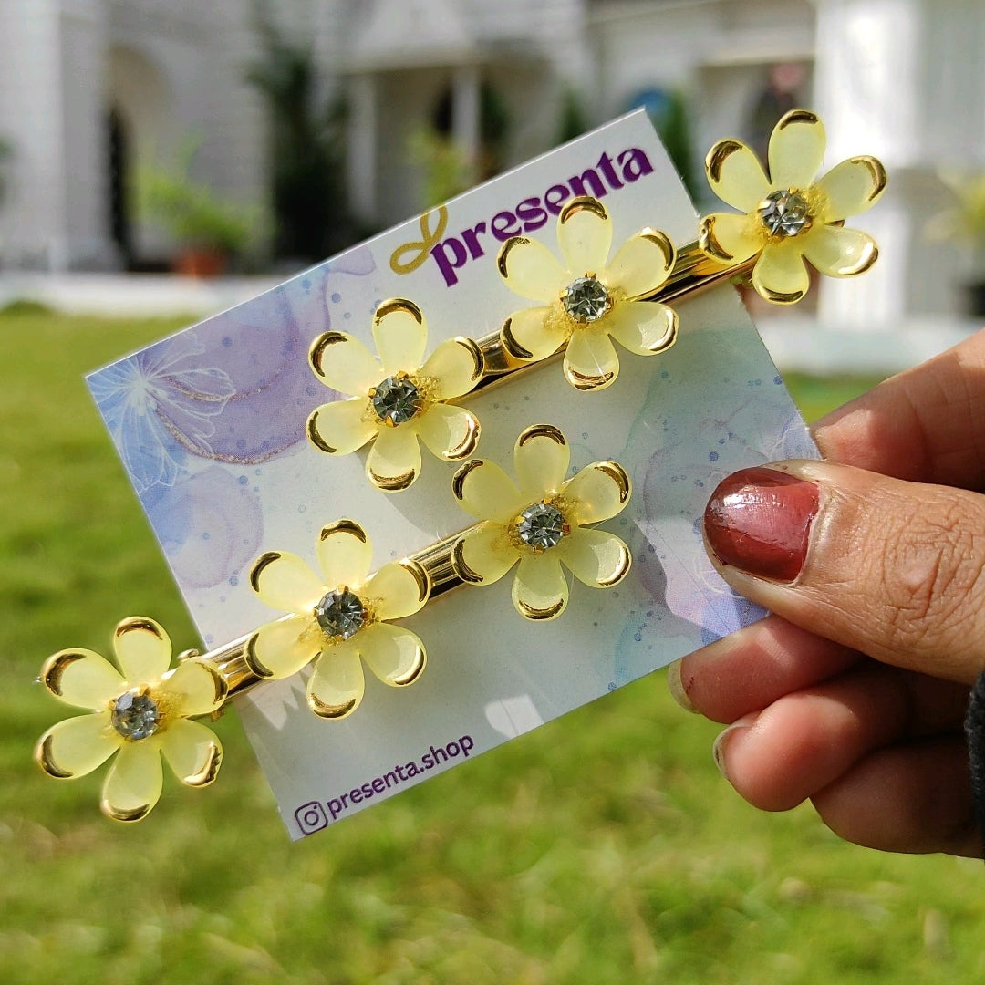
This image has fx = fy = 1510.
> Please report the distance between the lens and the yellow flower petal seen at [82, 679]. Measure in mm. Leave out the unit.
195
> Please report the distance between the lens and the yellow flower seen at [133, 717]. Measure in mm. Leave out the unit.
195
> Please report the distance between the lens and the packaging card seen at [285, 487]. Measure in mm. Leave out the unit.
204
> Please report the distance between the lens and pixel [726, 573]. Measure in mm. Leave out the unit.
201
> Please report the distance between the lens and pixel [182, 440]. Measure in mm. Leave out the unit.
204
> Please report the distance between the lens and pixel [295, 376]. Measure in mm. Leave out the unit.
204
